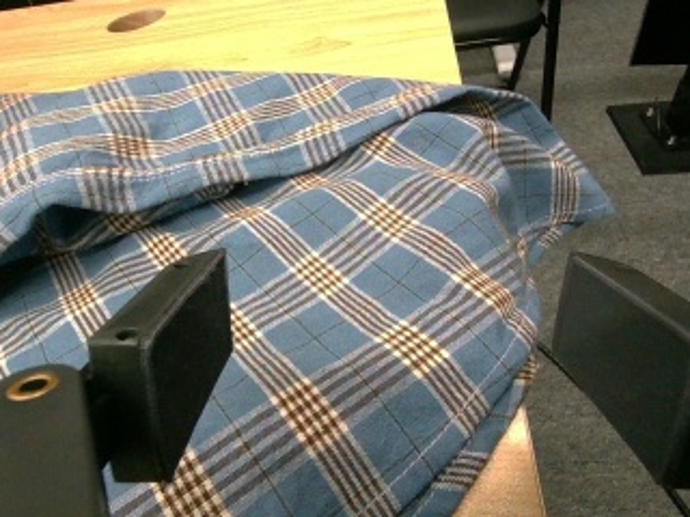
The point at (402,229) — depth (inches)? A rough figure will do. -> About 6 in
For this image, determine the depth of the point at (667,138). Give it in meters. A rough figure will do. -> About 1.14 m
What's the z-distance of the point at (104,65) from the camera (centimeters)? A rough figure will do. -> About 33 cm
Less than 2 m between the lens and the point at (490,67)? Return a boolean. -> True
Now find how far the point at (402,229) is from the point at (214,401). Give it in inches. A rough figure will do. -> About 3 in
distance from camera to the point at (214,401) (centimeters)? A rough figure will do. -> About 13 cm
